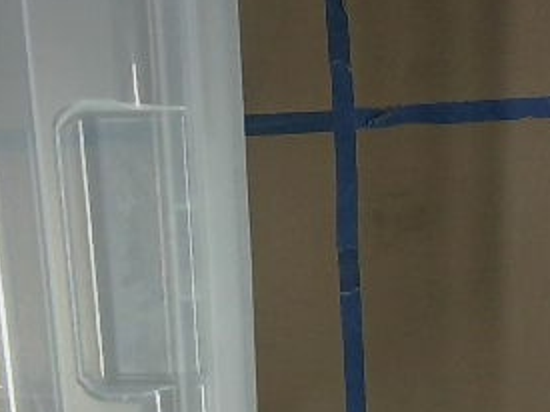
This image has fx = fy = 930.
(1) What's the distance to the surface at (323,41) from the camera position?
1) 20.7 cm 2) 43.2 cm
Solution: 2
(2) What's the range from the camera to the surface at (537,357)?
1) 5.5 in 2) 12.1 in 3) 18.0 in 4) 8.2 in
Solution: 3
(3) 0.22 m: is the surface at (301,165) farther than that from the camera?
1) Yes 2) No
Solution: 1
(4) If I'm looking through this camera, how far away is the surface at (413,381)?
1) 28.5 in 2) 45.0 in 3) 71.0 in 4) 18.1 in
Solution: 4
